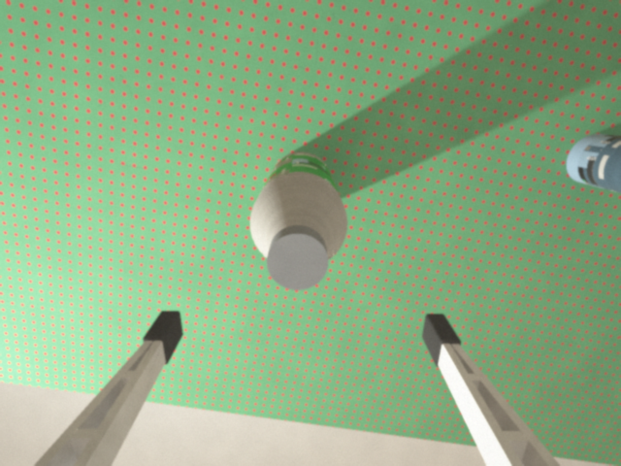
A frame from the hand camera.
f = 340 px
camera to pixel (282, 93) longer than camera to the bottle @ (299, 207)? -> Yes
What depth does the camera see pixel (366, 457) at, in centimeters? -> That's 144.7 centimeters.
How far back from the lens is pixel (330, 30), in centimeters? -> It's roughly 29.8 centimeters from the lens.
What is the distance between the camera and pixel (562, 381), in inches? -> Pixel (562, 381) sits about 17.1 inches away.
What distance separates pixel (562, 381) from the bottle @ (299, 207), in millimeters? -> Roughly 451 millimeters in a straight line.
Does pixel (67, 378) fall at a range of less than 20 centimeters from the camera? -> No
